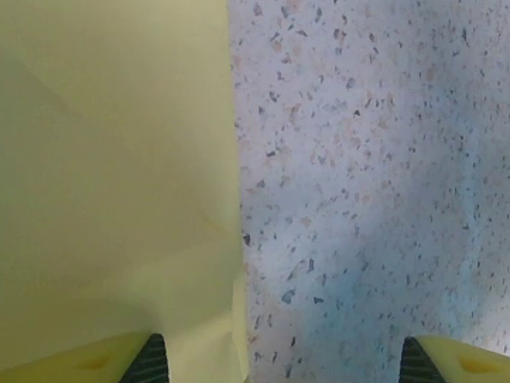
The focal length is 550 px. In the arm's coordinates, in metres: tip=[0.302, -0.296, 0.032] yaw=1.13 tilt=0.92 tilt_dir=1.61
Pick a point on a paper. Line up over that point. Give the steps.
Paper: at (36, 103)
Where the gripper would land: (202, 328)
Offset right in the image ≈ -0.032 m
Offset up in the image ≈ 0.044 m
Image right, in the arm's axes = (cos(yaw), sin(yaw)) = (cos(1.13), sin(1.13)) = (0.427, 0.904)
Image up, in the arm's axes = (-sin(yaw), cos(yaw)) = (-0.904, 0.427)
Move = offset right × image right + offset up × image up = -0.032 × (0.427, 0.904) + 0.044 × (-0.904, 0.427) = (-0.053, -0.010) m
New position = tip + move = (0.302, -0.296) + (-0.053, -0.010) = (0.249, -0.306) m
Length of the move = √((-0.053)² + (-0.010)²) = 0.054 m
Lined up to begin with (within 0.02 m)? 0.054 ≥ 0.02, so no
